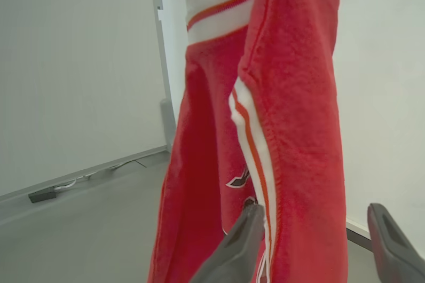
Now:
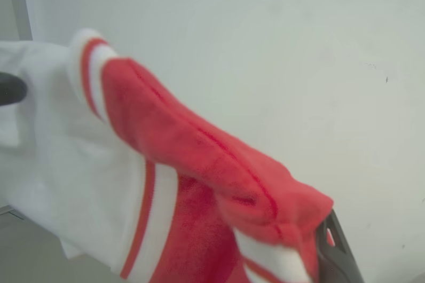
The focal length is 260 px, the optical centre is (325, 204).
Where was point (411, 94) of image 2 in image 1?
out of view
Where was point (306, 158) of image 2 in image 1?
[403, 120]
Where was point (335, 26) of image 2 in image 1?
out of view
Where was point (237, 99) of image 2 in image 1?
[337, 57]
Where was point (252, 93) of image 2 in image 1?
[353, 50]
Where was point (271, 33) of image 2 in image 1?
out of view
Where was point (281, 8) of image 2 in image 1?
out of view
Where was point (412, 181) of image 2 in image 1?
out of view
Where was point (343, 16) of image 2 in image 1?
out of view
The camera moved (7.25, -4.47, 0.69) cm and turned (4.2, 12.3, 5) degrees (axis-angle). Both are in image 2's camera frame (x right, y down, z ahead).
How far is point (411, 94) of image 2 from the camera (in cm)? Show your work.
In image 1: out of view, so can't triangulate
Estimated depth ≈ 48.4 cm
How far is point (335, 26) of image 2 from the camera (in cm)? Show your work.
In image 1: out of view, so can't triangulate
Estimated depth ≈ 47.7 cm
